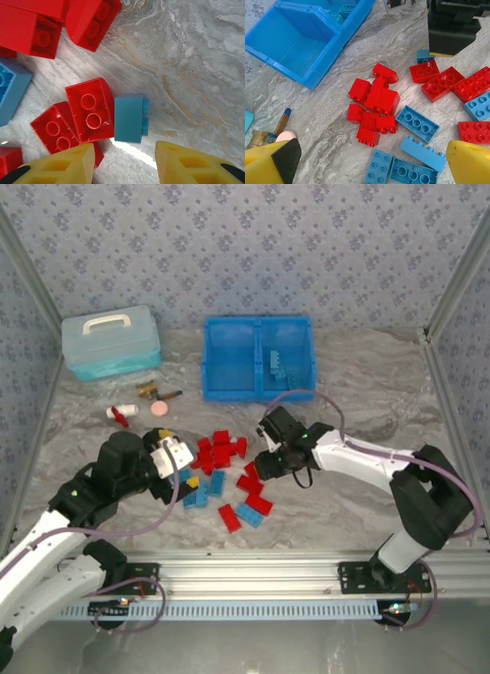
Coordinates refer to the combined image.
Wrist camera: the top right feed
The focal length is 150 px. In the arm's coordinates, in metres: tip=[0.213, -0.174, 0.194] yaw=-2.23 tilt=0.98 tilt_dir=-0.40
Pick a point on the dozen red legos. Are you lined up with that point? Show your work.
Dozen red legos: pixel (377, 97)
Where the gripper would land, going straight down: (409, 162)
Error right in the image ≈ -0.043 m
Error up in the image ≈ 0.108 m
Image right, in the arm's axes = (cos(yaw), sin(yaw)) = (cos(-2.23), sin(-2.23)) = (-0.612, -0.790)
Image up, in the arm's axes = (-sin(yaw), cos(yaw)) = (0.790, -0.612)
Move = error right · image right + error up · image up = -0.043 · (-0.612, -0.790) + 0.108 · (0.790, -0.612) = (0.112, -0.032) m
New position = tip + move = (0.213, -0.174) + (0.112, -0.032) = (0.325, -0.206) m
Distance to move = √(0.112² + (-0.032)²) = 0.116 m
Lined up (within 0.02 m)? 0.116 ≥ 0.02, so no
